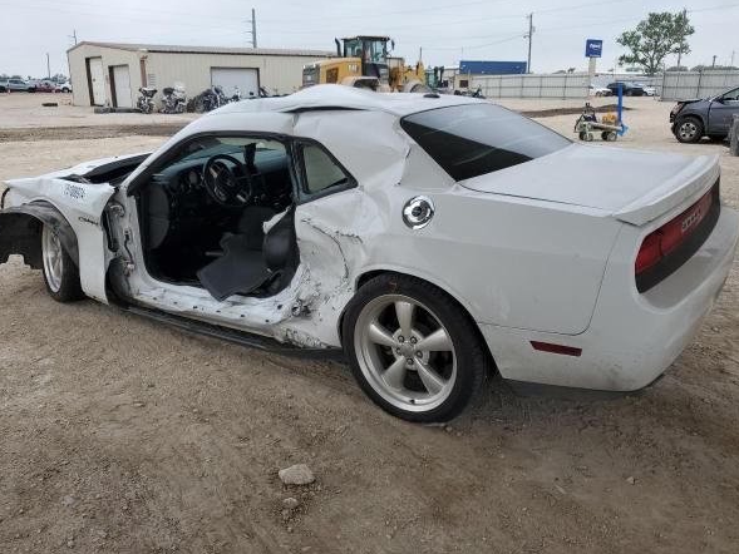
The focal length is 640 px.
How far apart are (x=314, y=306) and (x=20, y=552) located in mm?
1610

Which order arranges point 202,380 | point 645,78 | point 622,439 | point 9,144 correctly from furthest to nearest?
point 645,78 > point 9,144 > point 202,380 > point 622,439

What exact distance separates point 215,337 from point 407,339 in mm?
1328

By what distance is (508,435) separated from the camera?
9.96ft

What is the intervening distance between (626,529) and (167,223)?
314cm

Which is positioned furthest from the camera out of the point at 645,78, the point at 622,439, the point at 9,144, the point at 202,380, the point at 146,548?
the point at 645,78

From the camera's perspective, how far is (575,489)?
8.65 ft

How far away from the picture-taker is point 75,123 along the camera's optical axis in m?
27.0

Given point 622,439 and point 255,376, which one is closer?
point 622,439

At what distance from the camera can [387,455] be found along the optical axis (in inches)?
113

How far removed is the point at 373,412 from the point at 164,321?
1603 mm

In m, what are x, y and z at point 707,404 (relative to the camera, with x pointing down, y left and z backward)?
(0.64, -1.69, -3.24)

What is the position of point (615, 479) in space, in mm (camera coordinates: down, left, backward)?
(845, -1025, -2699)

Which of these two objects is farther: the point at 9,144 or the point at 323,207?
the point at 9,144

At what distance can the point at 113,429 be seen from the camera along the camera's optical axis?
315cm

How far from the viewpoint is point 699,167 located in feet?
10.3

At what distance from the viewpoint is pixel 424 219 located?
2749 mm

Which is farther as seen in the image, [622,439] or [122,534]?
[622,439]

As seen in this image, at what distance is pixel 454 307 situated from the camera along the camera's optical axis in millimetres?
2745

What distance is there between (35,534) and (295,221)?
1769 millimetres

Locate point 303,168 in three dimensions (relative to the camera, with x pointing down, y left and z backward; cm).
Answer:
(-56, 34, -330)

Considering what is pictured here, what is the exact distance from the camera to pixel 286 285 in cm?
351

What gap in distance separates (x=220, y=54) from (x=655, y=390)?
41.8 meters
